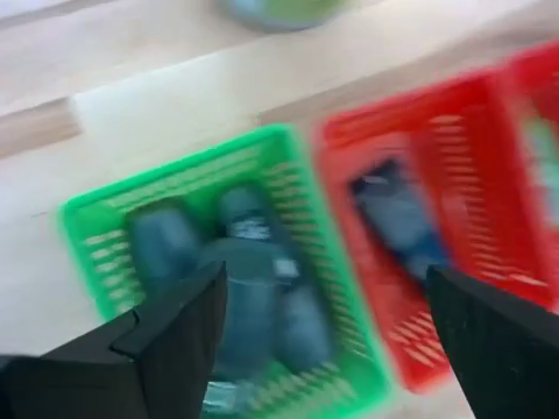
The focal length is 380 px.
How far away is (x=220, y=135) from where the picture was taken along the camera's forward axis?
23.4 cm

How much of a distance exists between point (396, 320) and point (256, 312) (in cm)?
12.8

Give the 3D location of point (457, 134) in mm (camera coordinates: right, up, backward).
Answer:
(117, 49, -242)

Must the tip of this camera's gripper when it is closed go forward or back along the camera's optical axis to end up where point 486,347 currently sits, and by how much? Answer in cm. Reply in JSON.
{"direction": "back", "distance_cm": 3.2}

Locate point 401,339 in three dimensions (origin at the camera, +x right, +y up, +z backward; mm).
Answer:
(76, -81, -230)

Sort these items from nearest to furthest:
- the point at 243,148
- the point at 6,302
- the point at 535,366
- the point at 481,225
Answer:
1. the point at 535,366
2. the point at 243,148
3. the point at 6,302
4. the point at 481,225

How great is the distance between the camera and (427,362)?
0.205m

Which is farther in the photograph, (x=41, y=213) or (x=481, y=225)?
(x=481, y=225)

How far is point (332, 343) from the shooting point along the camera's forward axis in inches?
8.07

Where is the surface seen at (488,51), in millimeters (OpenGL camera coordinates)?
(153, 115, -268)

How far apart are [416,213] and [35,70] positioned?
0.784 feet

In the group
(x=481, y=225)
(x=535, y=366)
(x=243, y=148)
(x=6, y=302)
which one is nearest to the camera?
(x=535, y=366)

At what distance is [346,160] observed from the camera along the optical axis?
9.65 inches

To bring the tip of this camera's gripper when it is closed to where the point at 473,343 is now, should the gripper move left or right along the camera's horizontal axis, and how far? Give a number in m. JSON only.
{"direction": "right", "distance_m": 0.029}

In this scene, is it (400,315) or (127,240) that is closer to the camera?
(127,240)

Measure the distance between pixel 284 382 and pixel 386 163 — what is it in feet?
0.487

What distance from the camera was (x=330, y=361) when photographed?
20.4 cm

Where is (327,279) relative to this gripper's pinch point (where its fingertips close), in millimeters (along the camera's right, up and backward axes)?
(12, -18, -92)

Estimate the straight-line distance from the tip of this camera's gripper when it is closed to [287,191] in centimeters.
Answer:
9.3

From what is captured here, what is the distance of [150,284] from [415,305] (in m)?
0.172

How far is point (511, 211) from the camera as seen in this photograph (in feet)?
0.733

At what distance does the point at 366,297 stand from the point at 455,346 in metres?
0.104

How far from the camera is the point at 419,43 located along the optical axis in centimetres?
25.8

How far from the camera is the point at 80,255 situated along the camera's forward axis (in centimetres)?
16.6

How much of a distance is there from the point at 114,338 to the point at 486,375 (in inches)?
2.92

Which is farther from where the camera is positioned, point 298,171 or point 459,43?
point 459,43

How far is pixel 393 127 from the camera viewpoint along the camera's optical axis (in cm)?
24.1
